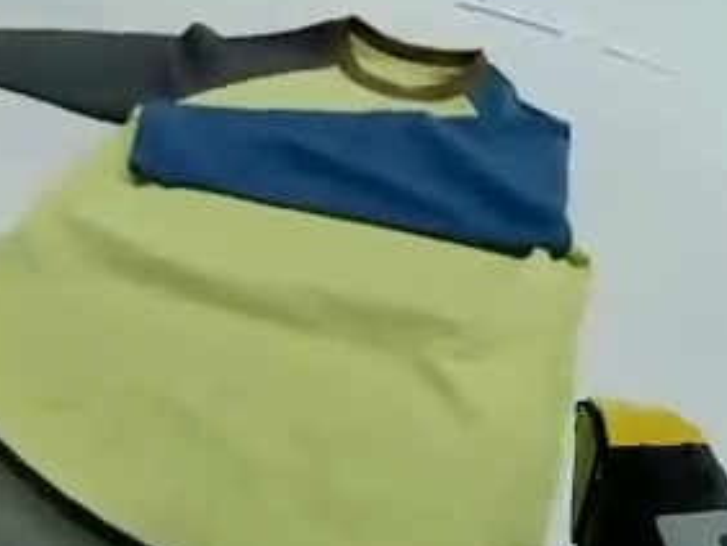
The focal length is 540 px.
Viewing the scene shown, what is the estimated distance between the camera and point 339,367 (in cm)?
28.6

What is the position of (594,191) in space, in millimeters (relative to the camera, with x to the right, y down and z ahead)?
(180, -55, 394)

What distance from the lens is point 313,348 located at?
292 mm

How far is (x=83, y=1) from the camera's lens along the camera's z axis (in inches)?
20.13

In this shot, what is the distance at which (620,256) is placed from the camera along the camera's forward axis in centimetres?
35.6

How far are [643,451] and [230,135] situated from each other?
35.3 centimetres

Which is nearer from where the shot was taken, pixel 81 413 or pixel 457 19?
pixel 81 413

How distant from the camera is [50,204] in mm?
316

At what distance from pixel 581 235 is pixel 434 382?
0.162 meters

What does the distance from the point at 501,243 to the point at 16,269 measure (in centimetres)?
30.6

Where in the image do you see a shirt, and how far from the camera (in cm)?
(295, 325), 29.8 cm

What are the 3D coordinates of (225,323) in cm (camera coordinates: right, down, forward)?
(-7.5, 2.9, 29.4)

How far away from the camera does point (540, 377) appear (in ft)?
0.956

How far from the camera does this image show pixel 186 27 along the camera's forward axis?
0.456 metres

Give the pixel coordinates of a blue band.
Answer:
[359,171]

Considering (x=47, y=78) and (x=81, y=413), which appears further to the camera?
(x=47, y=78)

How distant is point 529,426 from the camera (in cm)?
27.4

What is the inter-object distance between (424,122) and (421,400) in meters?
0.224

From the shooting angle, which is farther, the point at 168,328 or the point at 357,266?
the point at 357,266
